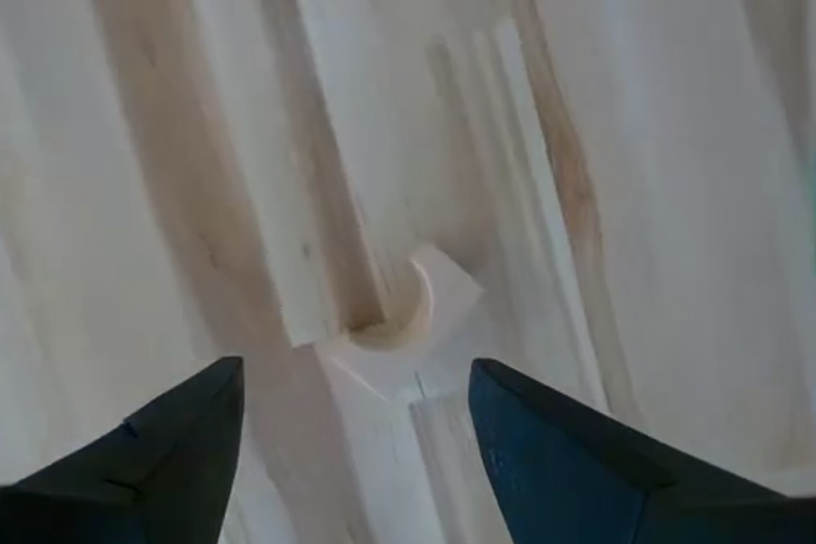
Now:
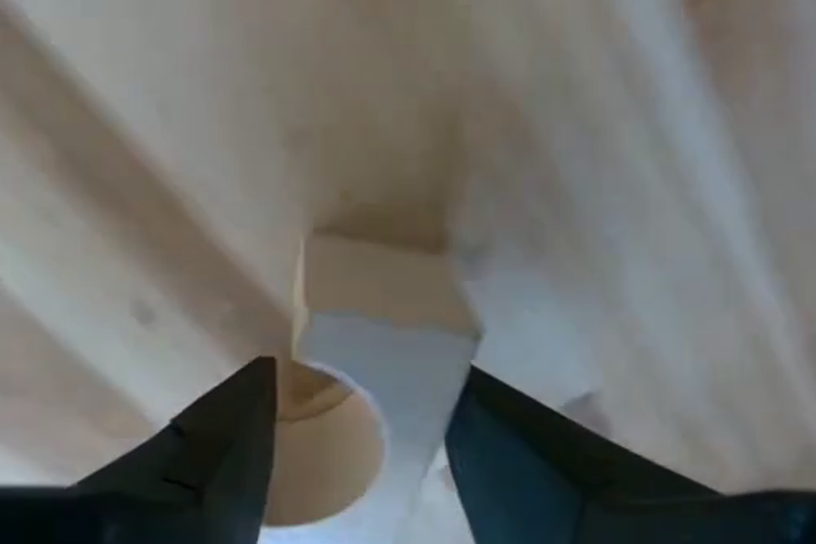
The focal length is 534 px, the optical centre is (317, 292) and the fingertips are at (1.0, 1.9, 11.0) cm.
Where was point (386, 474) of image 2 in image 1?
[428, 331]
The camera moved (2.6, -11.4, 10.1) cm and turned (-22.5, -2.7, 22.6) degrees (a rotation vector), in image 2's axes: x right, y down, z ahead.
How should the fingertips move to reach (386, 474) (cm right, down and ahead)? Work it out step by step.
In image 1: (428, 331)
Lens distortion: small
Without the rotation = (428, 331) rotated by (22.5, 2.7, -22.6) degrees = (426, 64)
Disparity in y = 64 - 474 = -410 px
Pixels from centre = 64 - 292 = -228 px
Depth = (focal length · move down - pixels from centre · move ahead) / disparity = (534 · (-11.4) - (-228) · 10.1) / (-410) = (-6087.6 - (-2302.8)) / (-410) = -3784.8 / (-410) = 9.2 cm
Right of the camera = (x - centre x) · depth / focal length = (386 - 317) · 9.2 / 534 = 1.2 cm
Down from the camera = (y - centre y) · depth / focal length = (474 - 292) · 9.2 / 534 = 3.1 cm
From the fingertips = (right, down, depth) - fingertips = (1.2, 3.1, 9.2) - (1.0, 1.9, 11.0) = (0.2, 1.2, -1.8) cm
Would closing now pinch that exact spot? yes
